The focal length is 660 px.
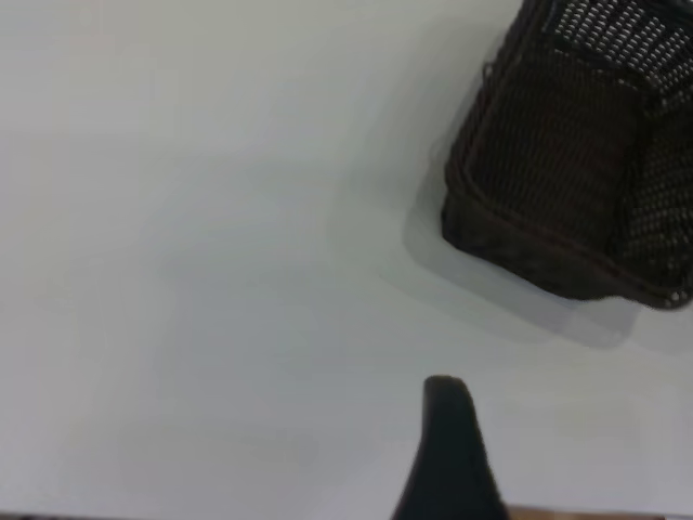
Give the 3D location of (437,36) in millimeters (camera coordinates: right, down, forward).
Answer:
(82, -225, 647)

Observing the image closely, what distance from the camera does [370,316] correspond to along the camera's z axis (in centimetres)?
52.1

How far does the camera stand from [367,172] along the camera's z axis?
573mm

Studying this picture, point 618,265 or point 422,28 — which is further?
point 422,28

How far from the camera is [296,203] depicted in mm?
550

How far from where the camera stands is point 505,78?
0.492 meters

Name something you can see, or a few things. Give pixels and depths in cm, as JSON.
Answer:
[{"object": "black basket", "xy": [574, 163], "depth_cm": 57.1}]

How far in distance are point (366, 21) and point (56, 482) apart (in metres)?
0.476

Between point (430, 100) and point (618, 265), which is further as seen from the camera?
point (430, 100)

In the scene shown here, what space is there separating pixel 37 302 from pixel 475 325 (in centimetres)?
33.1

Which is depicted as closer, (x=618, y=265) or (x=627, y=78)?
(x=618, y=265)

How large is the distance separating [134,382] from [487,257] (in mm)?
285

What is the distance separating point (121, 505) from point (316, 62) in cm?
40.4

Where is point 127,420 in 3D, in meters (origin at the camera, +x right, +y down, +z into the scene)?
(-0.157, 0.106, 0.464)

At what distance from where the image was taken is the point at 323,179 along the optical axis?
56.3 cm

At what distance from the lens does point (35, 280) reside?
0.492 meters

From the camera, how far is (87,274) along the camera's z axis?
19.67 inches

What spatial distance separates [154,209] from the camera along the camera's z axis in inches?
20.78
